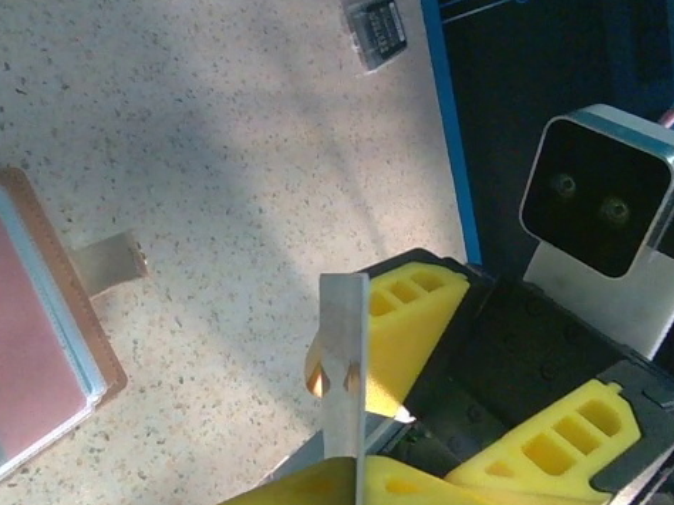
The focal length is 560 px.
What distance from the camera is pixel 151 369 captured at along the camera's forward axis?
268 mm

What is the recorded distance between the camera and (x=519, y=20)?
640 mm

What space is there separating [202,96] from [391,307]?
206 millimetres

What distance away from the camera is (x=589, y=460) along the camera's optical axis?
12.6cm

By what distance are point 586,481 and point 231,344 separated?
0.742 ft

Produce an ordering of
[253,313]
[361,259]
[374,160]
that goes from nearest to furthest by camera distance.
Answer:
[253,313], [361,259], [374,160]

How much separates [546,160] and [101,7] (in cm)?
22.0

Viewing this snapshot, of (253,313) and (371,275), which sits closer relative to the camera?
(371,275)

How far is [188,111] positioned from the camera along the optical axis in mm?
310

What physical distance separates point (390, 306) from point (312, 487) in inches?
3.76

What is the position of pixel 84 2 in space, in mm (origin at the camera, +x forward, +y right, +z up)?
(263, -116, 115)

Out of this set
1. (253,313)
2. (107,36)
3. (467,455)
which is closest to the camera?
(467,455)

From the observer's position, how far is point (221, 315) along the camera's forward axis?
1.020 feet

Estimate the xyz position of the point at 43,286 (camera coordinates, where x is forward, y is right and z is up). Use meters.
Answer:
(0.222, -0.117, -0.014)

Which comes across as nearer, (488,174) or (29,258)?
(29,258)

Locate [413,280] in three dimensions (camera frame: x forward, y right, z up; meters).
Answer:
(0.182, 0.025, -0.010)

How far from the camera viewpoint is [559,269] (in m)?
0.191

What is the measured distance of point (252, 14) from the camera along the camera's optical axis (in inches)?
14.43

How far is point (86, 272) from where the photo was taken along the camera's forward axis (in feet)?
0.799

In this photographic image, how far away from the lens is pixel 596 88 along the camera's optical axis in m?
0.612

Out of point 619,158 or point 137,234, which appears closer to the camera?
point 619,158

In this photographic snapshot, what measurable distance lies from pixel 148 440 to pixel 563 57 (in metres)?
0.586

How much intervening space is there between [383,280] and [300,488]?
10.6 cm
